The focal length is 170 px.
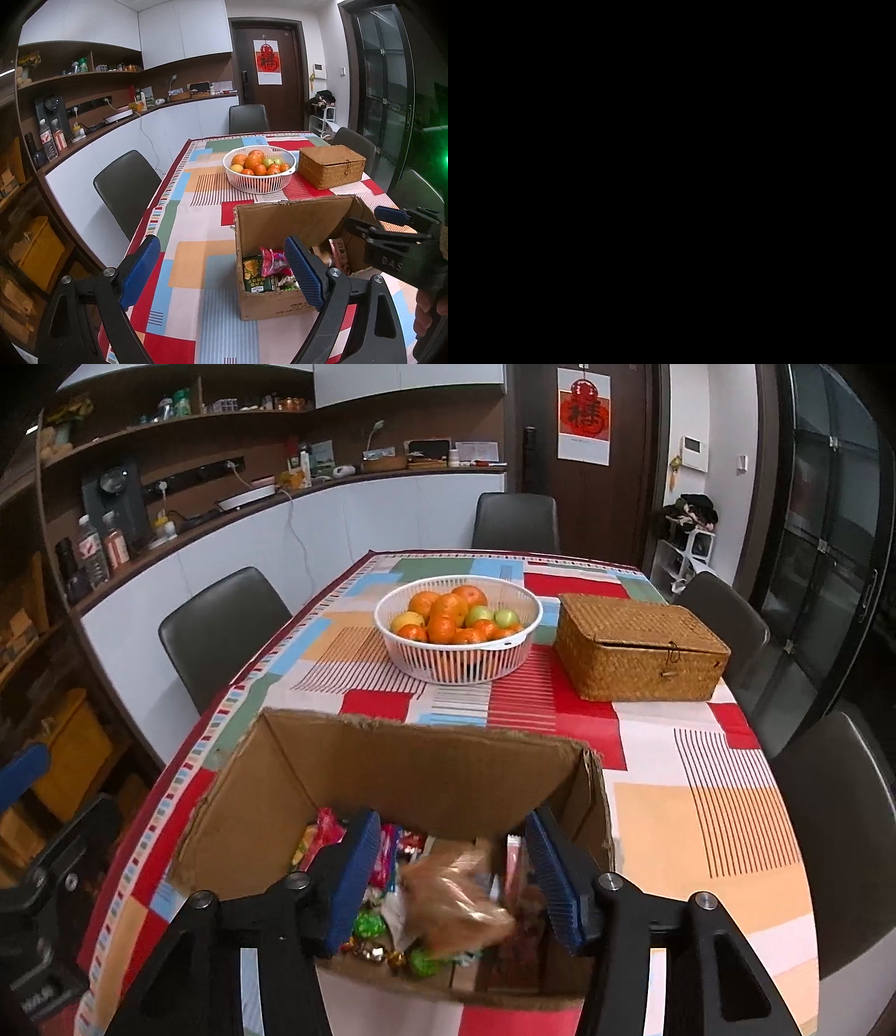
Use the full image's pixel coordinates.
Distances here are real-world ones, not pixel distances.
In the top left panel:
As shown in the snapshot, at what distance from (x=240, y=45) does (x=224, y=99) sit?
36.75 inches

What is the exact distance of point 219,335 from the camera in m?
0.22

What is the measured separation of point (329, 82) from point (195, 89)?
5.735 feet

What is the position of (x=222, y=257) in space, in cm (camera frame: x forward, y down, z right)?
(36.1, 14.8, 0.1)

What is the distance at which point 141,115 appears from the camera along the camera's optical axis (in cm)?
133.1

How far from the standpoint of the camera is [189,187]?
2.027ft

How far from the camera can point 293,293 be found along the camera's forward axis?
14.6 centimetres

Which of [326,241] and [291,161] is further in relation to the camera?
[291,161]

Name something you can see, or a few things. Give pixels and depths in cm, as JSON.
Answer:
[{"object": "colourful patchwork cloth", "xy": [196, 252], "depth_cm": 38.0}, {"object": "white counter", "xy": [117, 137], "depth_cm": 102.4}, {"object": "red hanging", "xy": [268, 62], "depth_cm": 176.3}]

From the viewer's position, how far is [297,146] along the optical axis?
0.84 meters

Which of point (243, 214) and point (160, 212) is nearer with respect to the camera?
point (243, 214)

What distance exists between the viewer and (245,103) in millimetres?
2113

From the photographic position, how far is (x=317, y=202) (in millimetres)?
256

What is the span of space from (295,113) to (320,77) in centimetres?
68.2

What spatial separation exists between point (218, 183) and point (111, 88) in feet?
5.73

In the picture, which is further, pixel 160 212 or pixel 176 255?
pixel 160 212

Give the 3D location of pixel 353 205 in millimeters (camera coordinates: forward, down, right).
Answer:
(252, 27, 244)

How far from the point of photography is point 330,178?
0.49 m
